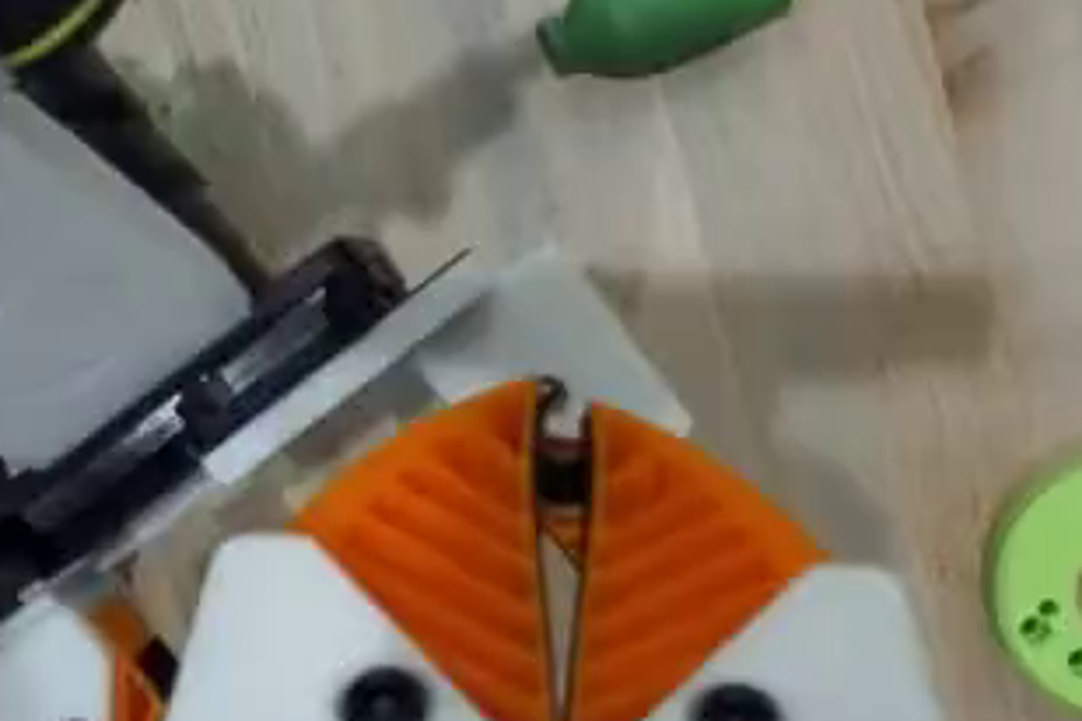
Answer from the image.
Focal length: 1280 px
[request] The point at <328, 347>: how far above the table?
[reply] Approximately 19cm
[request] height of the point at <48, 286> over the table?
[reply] Approximately 23cm
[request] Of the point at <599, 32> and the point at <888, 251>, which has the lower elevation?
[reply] The point at <888, 251>
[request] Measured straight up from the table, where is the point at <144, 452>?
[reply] Approximately 19cm
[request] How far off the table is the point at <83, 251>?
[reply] Approximately 23cm
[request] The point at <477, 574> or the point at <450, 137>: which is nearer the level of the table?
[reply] The point at <450, 137>
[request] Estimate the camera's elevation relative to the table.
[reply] Approximately 45cm
